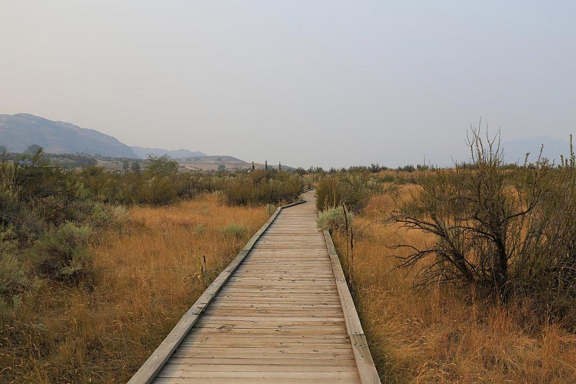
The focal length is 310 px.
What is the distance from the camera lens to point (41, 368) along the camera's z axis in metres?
2.99

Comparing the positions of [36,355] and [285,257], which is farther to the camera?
[285,257]

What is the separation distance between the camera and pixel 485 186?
4086mm

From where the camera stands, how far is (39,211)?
24.9 feet

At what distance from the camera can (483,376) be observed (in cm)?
316

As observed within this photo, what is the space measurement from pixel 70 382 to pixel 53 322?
1.28 m

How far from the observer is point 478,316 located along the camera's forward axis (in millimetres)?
4234

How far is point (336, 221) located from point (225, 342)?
244 inches

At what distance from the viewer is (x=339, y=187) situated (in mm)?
12391

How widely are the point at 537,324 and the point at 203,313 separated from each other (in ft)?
13.9

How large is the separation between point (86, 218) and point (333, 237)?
22.5ft

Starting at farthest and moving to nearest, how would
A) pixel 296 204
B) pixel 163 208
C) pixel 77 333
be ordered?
1. pixel 296 204
2. pixel 163 208
3. pixel 77 333

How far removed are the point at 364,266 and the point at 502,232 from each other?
250 centimetres

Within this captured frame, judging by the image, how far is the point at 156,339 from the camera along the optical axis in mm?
3629

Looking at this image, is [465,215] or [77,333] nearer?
[77,333]

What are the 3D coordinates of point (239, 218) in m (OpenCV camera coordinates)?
(-1.71, 0.92, 10.92)

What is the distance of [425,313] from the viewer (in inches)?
174

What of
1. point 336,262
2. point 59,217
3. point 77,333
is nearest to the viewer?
point 77,333

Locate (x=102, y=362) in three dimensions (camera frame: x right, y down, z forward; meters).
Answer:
(-1.94, 1.78, 3.25)

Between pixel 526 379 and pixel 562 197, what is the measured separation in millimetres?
2364

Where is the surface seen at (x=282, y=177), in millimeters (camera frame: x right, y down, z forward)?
(-406, -1024, 21359)

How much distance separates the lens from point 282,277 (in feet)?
17.4

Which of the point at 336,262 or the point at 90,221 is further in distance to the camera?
the point at 90,221
